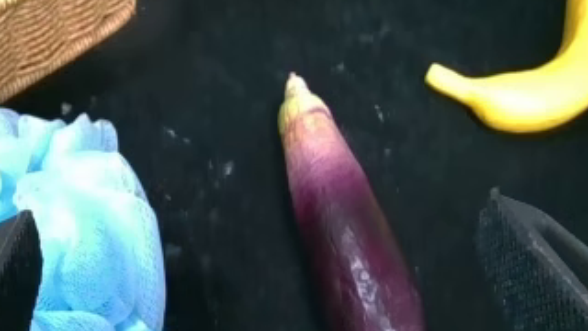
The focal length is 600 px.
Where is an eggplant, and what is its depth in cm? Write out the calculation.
Pixel: (362, 280)
Endpoints: (304, 243), (383, 214)
Size in the image = √((383 - 304)² + (243 - 214)²) = 84 px
Real size ≈ 3.9 cm
Depth = focal length × real size / size in the image = 600 × 3.9 / 84 = 27.9 cm
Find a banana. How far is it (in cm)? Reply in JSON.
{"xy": [530, 100], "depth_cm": 33.5}
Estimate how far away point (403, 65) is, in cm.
35.9
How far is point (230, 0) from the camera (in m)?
0.356
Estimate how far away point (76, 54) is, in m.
0.321
